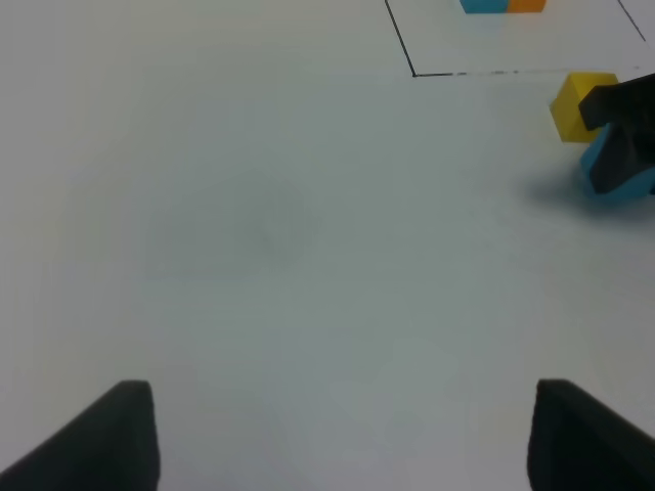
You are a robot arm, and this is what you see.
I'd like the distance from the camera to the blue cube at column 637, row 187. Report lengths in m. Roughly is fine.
0.44

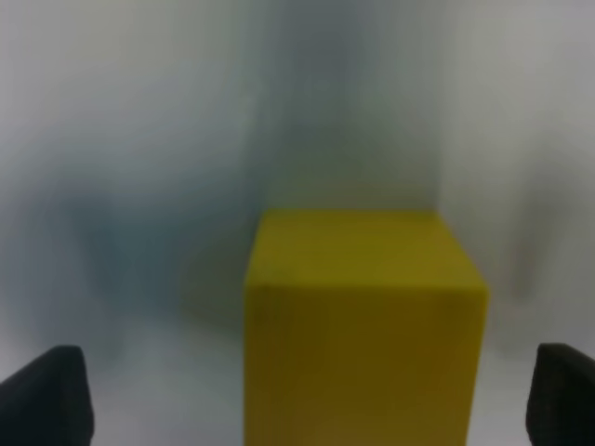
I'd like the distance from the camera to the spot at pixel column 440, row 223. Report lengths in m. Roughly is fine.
0.14

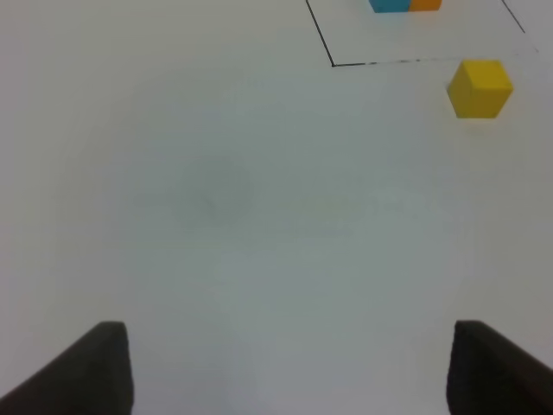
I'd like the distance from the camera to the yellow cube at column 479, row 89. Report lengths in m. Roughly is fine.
0.48

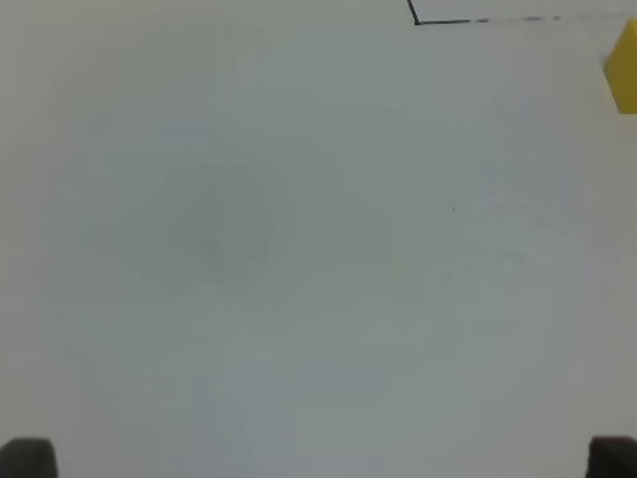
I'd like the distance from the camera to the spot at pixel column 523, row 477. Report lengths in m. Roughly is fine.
0.36

